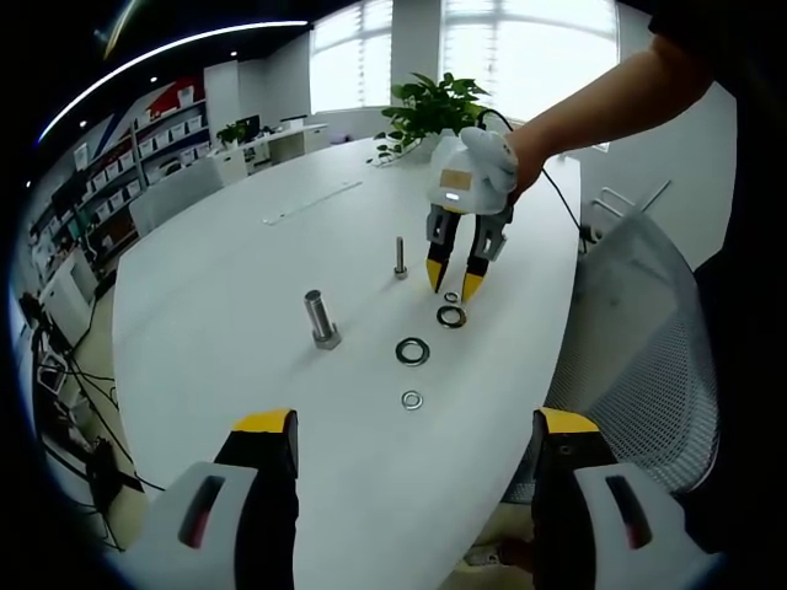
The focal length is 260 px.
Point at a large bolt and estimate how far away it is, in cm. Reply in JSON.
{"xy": [326, 334], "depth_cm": 26.4}
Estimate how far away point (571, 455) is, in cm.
6.6
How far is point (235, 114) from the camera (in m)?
2.631
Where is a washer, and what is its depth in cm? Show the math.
Location: (406, 343)
Edge pixels: (396, 351), (429, 351)
Size in pixels = 429 - 396 = 33 px
Real size ≈ 3.5 cm
Depth = focal length * real size / size in pixels = 260 * 3.5 / 33 = 27.6 cm
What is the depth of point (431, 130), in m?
0.822
